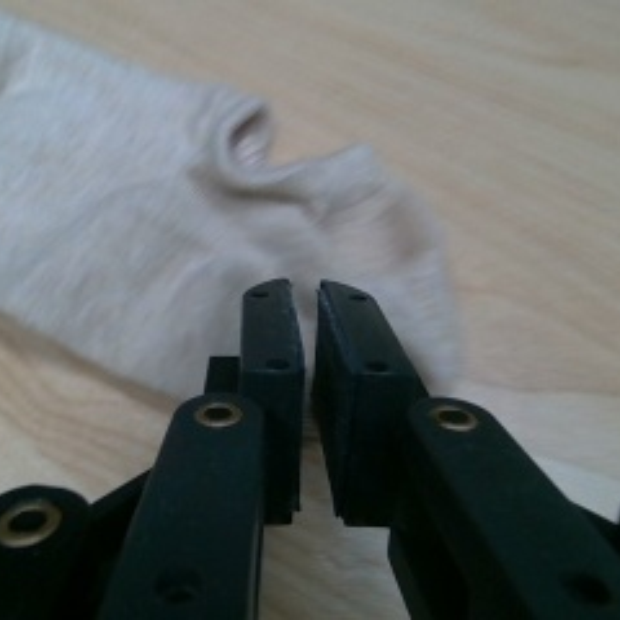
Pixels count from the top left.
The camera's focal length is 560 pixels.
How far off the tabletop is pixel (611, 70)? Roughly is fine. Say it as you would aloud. zero inches
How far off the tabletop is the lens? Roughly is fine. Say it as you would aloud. four inches
